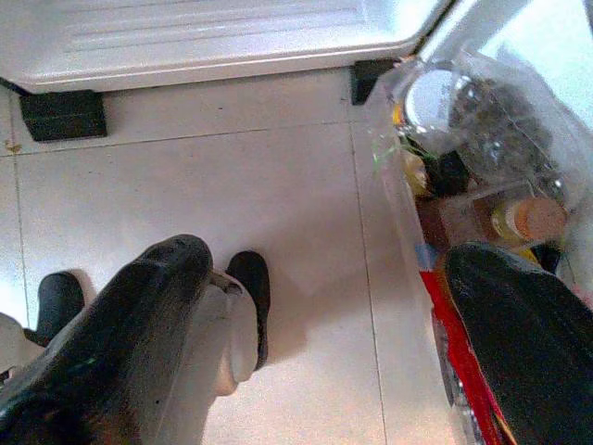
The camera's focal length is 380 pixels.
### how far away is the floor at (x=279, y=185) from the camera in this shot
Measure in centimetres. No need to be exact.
Somewhere near 64 centimetres.

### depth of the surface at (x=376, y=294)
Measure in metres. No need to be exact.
Close to 0.65 metres.

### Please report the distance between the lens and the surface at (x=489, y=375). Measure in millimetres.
84 millimetres, roughly.

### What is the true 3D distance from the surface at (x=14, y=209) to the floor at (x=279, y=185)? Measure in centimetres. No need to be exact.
Close to 45 centimetres.

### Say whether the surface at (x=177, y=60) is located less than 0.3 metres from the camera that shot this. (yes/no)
No.

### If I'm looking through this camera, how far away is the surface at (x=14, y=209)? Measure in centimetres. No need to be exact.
Roughly 62 centimetres from the viewpoint.

